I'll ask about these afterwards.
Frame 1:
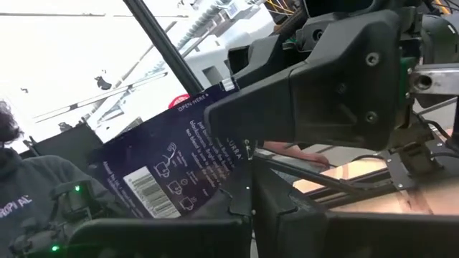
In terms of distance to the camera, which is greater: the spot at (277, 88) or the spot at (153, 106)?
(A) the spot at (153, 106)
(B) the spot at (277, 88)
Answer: (A)
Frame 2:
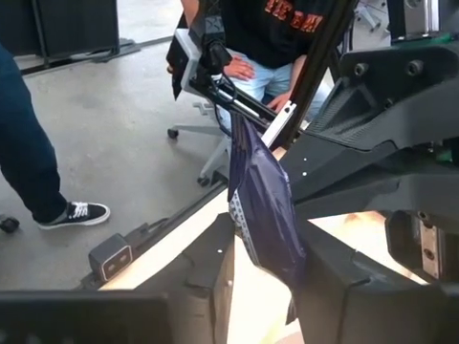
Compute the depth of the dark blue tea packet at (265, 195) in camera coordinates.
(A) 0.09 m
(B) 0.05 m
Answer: (A)
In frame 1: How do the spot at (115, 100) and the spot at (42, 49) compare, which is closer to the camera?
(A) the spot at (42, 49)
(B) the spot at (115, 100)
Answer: (A)
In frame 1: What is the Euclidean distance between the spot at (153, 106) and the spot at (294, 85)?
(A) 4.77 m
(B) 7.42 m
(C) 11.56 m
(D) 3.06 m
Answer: (A)
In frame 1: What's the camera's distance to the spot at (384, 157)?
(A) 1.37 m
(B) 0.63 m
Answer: (B)
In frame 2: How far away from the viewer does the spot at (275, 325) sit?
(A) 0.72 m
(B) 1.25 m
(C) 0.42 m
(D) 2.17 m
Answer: (C)
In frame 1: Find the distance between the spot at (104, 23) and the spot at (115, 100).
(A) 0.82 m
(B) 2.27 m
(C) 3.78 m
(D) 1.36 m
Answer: (D)
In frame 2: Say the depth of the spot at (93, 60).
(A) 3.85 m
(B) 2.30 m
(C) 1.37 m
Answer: (B)
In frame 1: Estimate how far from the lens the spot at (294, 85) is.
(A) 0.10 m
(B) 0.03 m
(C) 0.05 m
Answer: (A)
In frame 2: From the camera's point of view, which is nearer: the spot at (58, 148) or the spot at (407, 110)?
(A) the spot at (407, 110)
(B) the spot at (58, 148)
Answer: (A)
